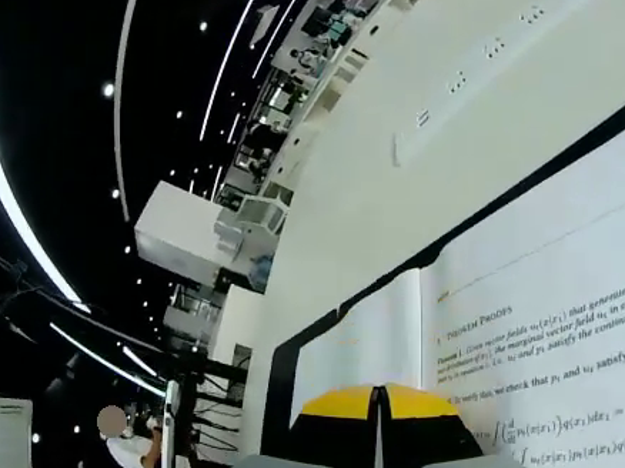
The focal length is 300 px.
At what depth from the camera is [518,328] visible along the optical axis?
7.0 cm

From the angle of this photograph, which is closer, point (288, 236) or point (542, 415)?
point (542, 415)

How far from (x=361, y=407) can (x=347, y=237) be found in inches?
7.97

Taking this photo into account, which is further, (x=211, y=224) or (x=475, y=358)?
(x=211, y=224)

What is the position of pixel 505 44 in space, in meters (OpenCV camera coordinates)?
(0.126, -0.140, 0.149)

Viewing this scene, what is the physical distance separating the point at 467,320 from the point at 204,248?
441.2cm

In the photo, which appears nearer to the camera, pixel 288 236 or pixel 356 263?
pixel 356 263

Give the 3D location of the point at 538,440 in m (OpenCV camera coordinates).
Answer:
(0.055, 0.053, 0.047)

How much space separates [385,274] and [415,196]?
0.056 meters

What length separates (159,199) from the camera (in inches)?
174.11

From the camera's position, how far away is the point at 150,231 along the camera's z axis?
4049 mm

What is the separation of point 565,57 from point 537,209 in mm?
101

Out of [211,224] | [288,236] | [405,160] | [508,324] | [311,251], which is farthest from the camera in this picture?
[211,224]

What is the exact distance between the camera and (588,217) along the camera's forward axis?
0.196 ft

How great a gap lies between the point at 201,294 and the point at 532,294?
5.128m

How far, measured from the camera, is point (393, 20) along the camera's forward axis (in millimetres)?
1580

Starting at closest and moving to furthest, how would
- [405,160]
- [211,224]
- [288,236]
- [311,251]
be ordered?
[405,160] < [311,251] < [288,236] < [211,224]

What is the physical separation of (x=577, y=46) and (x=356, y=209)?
0.234m

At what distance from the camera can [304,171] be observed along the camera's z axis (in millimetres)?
762

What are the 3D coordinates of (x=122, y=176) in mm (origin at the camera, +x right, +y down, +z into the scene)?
(-2563, -789, 3374)

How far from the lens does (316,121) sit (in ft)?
7.992

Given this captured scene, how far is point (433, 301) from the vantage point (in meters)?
0.117

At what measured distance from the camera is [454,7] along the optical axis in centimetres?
28.0
